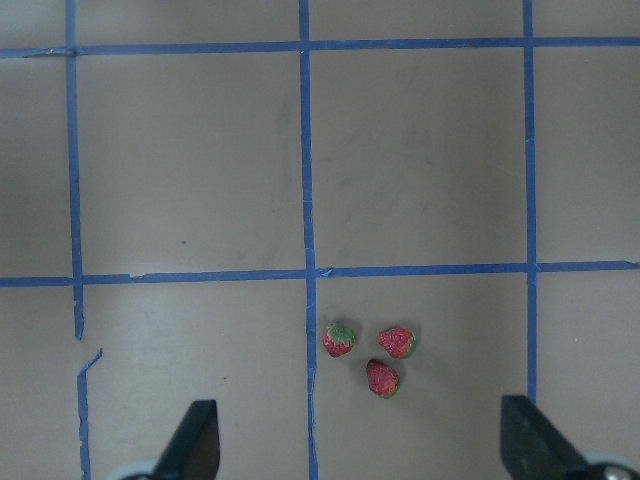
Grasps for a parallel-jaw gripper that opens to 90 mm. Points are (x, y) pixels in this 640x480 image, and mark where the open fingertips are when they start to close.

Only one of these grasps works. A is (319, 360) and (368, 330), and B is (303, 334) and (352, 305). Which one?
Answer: A

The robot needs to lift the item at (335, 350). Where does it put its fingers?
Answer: [[313, 341], [362, 330]]

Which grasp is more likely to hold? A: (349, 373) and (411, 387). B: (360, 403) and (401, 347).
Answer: A

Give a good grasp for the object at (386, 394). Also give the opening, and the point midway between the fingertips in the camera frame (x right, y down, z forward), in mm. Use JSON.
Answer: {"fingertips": [[358, 386], [404, 366]], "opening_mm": 52, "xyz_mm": [63, 142, 490]}

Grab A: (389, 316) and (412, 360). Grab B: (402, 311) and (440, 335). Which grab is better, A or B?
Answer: A

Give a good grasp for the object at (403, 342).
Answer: [[373, 311], [419, 369]]

